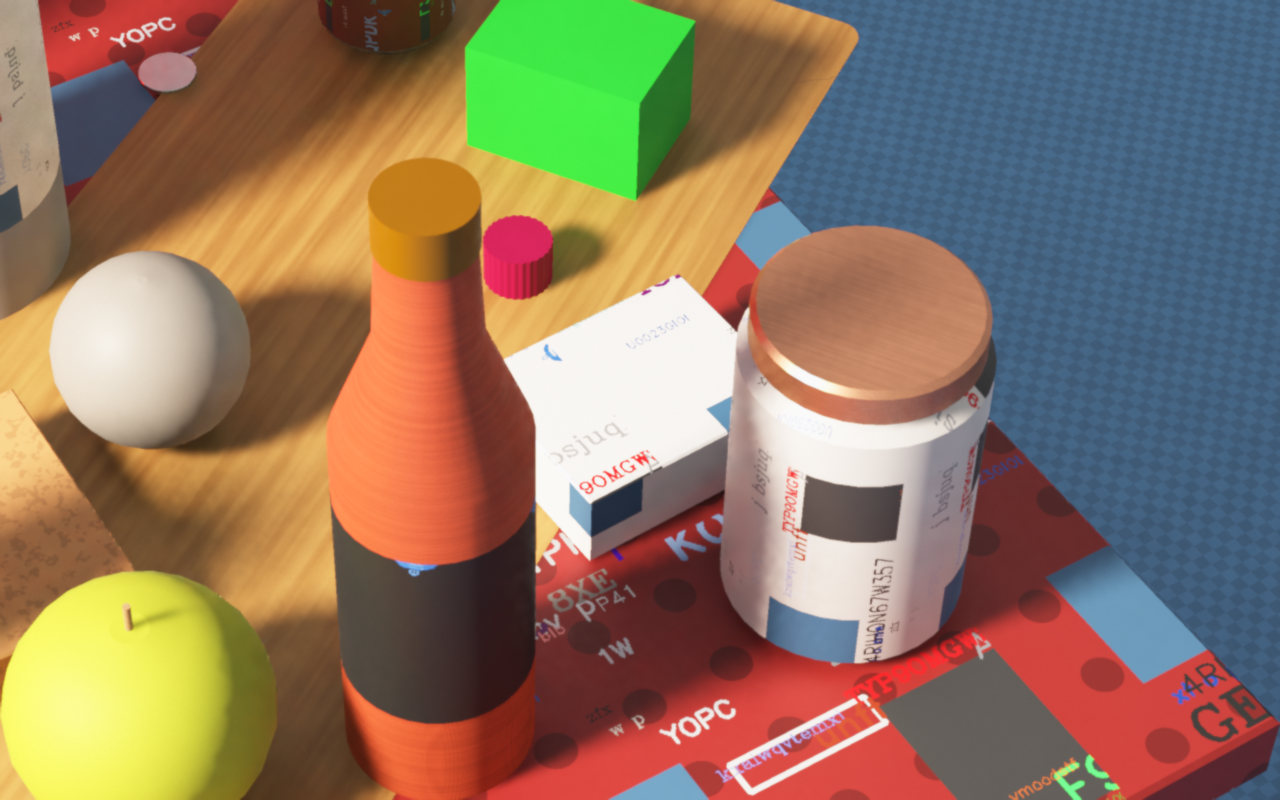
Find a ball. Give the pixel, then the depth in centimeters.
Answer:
(150, 350), 104.6 centimeters

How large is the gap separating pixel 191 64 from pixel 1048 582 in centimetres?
39.3

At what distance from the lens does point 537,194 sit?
118.4 cm

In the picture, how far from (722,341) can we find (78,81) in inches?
11.42

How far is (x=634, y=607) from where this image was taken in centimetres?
105.4

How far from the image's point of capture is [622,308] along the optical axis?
1104 millimetres

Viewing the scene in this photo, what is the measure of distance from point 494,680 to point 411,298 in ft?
0.508

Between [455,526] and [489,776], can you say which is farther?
[489,776]

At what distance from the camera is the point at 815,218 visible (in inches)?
88.55

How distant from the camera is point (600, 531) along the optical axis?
1.058 meters

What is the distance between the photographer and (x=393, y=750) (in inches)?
38.72

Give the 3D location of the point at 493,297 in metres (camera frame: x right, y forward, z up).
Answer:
(-0.052, 1.148, 0.037)

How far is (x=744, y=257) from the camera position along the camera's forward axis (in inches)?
45.89

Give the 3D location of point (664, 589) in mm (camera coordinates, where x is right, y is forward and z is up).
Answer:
(8, 1059, -62)

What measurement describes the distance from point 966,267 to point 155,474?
0.955ft

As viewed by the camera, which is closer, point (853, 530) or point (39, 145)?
point (853, 530)

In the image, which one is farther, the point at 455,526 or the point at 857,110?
the point at 857,110

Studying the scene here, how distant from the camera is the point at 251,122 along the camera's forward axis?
1.206 metres

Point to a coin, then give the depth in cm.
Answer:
(167, 73), 122.1 cm
